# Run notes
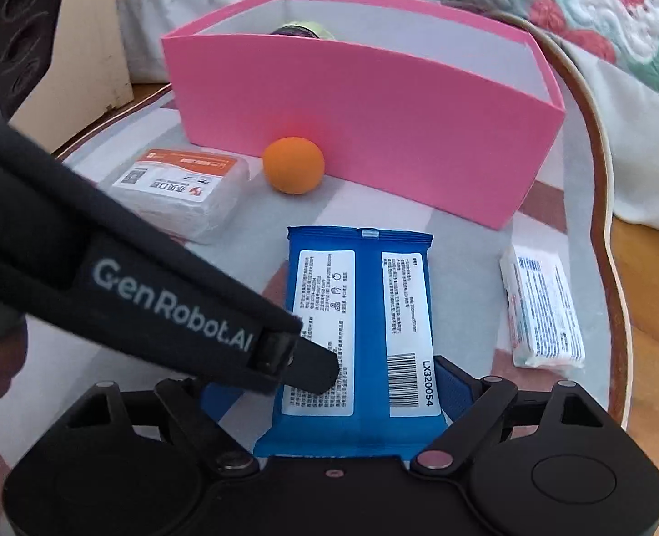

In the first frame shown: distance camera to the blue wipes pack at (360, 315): 14.3 centimeters
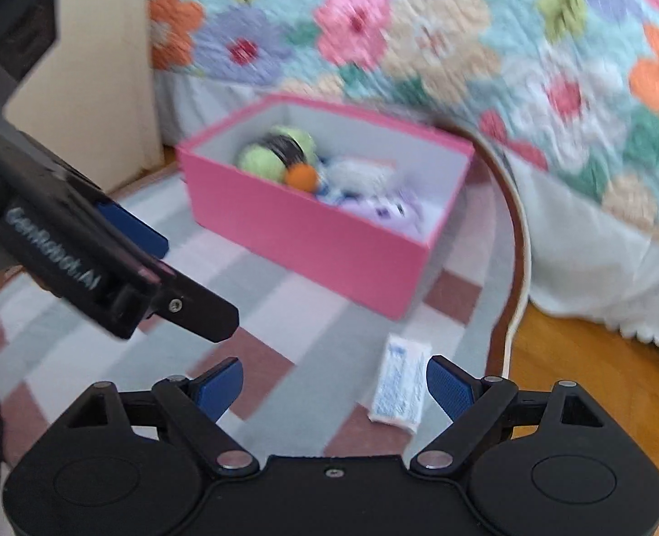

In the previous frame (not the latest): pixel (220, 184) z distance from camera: 19.5 centimeters
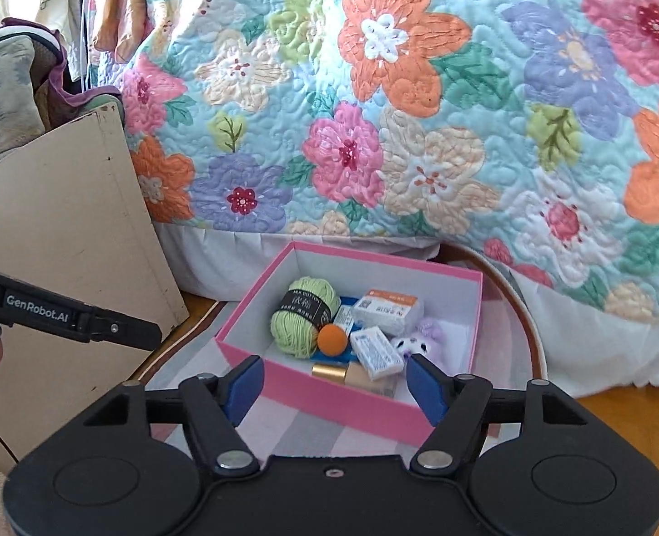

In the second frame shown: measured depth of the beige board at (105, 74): 34.1 centimeters
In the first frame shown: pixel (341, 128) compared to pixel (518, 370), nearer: pixel (518, 370)
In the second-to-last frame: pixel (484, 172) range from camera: 38.1 centimeters
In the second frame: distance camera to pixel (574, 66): 21.4 centimeters
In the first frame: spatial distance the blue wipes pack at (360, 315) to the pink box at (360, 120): 12.9 centimeters
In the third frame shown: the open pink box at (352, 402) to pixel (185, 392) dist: 27.6 centimeters
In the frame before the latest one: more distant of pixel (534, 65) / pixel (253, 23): pixel (253, 23)
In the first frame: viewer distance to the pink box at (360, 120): 20.2 centimeters
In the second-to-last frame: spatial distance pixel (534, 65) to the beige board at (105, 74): 53.2 centimeters
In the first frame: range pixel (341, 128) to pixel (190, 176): 10.3 centimeters
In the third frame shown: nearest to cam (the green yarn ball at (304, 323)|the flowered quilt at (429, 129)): the flowered quilt
